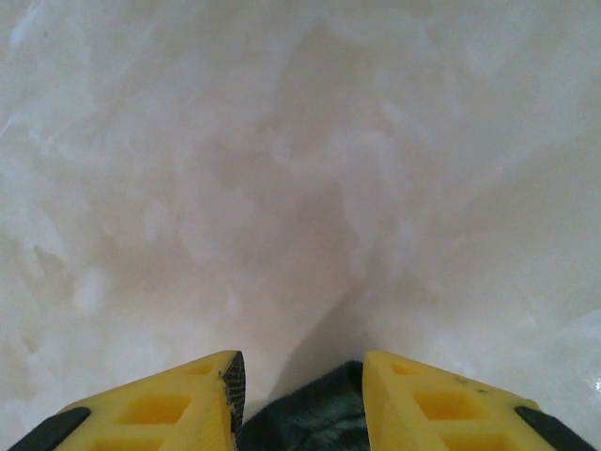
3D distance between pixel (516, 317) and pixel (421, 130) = 2 inches
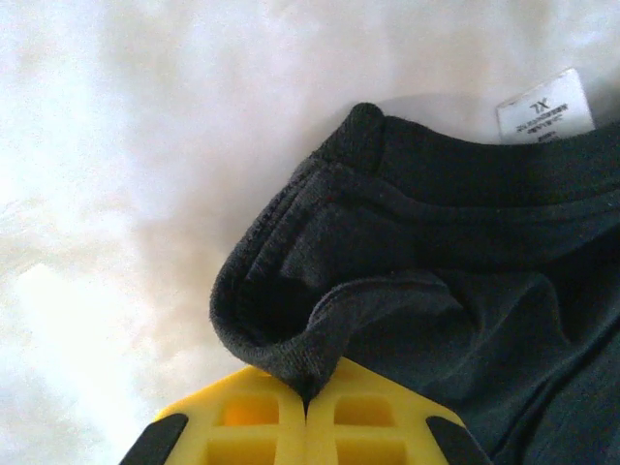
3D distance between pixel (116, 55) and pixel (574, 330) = 7 inches
